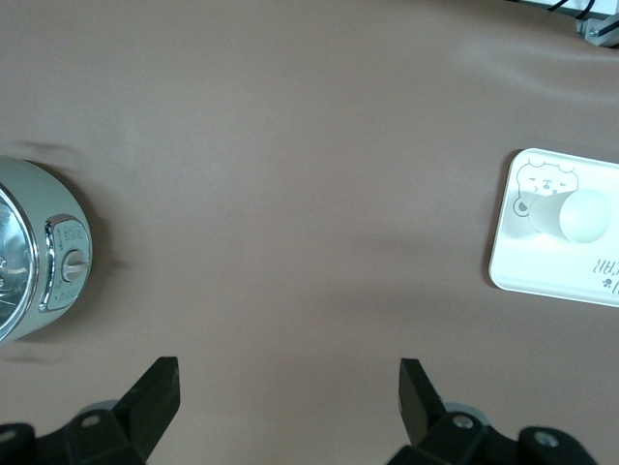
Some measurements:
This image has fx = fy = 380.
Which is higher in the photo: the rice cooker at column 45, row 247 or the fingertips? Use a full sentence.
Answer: In the photo, the rice cooker at column 45, row 247 appears higher than the fingertips.
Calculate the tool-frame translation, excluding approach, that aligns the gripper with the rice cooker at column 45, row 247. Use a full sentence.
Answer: In the end effector's frame, pointing the fingers straight at the rice cooker at column 45, row 247 calls for a shift of 30.0 cm left and 2.6 cm up.
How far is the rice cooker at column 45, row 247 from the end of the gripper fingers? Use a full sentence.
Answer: The rice cooker at column 45, row 247 lies roughly 40.5 cm from the fingertips.
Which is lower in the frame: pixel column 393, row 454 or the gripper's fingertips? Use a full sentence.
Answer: Pixel column 393, row 454 is lower in the frame.
